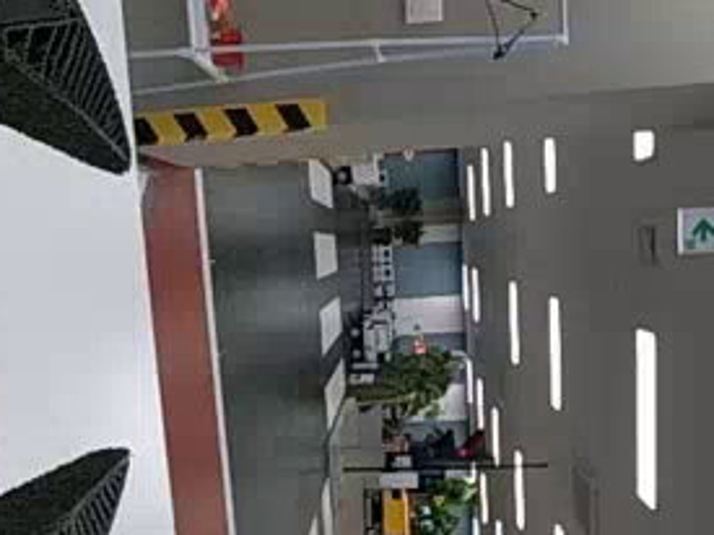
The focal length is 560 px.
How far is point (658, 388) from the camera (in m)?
3.782
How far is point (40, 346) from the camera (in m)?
0.382
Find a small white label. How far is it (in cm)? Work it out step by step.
Location: (704, 222)
Edges: (704, 209), (704, 253)
Size in pixels = 253 − 209 = 44 px
True size ≈ 21.8 cm
Depth = focal length × true size / size in pixels = 560 × 21.8 / 44 = 277.5 cm
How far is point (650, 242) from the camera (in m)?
3.746
